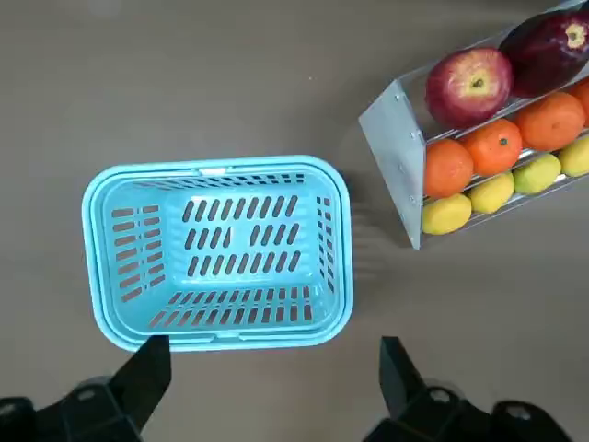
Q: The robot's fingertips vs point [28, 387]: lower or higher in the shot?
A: higher
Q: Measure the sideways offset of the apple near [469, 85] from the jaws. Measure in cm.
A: 16.9 right
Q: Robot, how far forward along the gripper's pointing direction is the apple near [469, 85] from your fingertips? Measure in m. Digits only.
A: 0.204
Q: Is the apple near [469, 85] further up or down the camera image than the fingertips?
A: up
